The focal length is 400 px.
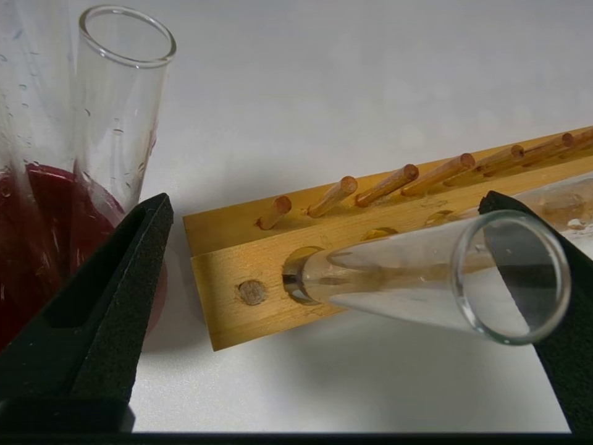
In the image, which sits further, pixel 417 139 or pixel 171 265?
pixel 417 139

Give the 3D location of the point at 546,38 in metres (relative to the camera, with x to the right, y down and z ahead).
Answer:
(0.193, -0.142, 0.303)

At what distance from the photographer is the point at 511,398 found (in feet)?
0.82

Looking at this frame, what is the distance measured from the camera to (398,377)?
23.9 centimetres

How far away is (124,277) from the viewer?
0.09 meters

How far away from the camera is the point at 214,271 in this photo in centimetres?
14.2

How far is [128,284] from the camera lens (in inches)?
3.44

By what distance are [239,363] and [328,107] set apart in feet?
0.55

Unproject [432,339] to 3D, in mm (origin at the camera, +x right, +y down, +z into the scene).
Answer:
(84, 72, 247)

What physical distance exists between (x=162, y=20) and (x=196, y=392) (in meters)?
0.23

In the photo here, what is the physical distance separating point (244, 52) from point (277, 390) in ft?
0.68

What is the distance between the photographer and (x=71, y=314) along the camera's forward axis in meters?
0.08

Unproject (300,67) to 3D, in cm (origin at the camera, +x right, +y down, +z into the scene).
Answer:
(0.3, -10.3, 26.2)

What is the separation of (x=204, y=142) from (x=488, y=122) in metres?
0.20

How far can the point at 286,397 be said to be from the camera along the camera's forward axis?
226 millimetres

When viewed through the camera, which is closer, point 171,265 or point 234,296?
point 234,296

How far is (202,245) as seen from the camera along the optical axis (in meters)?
0.21

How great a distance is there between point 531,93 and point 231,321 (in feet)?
0.92

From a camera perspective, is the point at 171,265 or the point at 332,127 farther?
the point at 332,127

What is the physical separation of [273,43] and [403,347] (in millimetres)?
210

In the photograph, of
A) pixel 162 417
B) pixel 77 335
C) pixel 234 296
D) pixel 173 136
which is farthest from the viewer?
pixel 173 136

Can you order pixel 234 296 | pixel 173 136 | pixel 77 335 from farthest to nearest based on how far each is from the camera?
pixel 173 136 → pixel 234 296 → pixel 77 335

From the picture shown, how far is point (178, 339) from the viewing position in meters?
0.22
